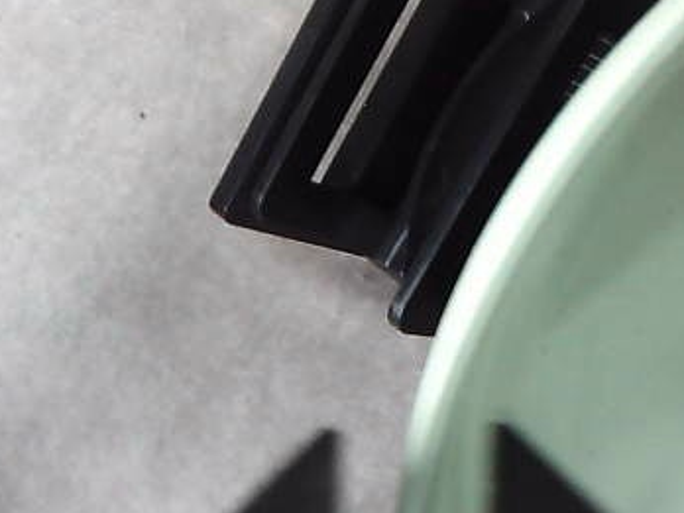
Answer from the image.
Of the spot at pixel <633, 346> and the spot at pixel <4, 289>, the more remote from the camera is the spot at pixel <4, 289>.
The spot at pixel <284, 392> sits deeper in the scene than the spot at pixel <545, 126>, by 4.2 in.
Checking the spot at pixel <643, 504> against the spot at pixel <602, 244>, the one with less depth is the spot at pixel <602, 244>.
Measured from the camera, the spot at pixel <417, 183> is 10.1 in away.
